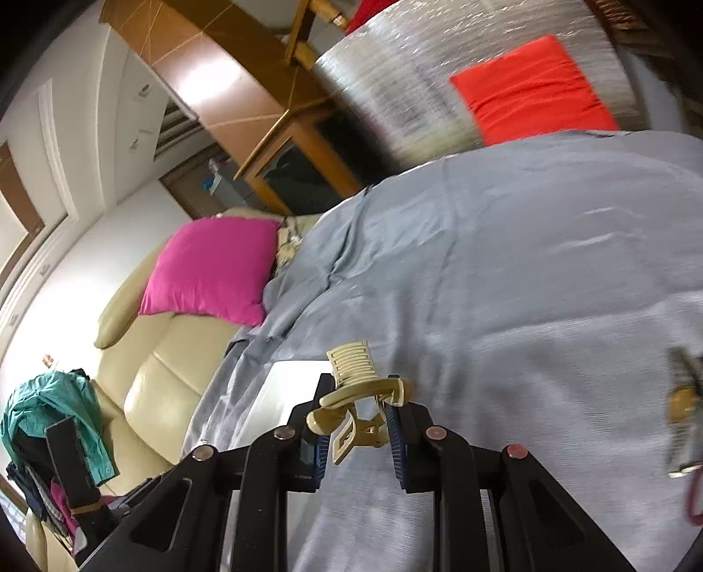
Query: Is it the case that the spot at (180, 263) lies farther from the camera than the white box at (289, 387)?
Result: yes
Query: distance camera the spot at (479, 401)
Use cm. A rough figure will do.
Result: around 21 centimetres
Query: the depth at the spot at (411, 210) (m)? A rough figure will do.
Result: around 0.52 metres
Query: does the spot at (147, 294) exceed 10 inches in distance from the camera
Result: yes
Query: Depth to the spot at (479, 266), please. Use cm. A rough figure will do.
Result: around 33 centimetres
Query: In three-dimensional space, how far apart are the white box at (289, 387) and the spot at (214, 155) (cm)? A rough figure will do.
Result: around 528 centimetres
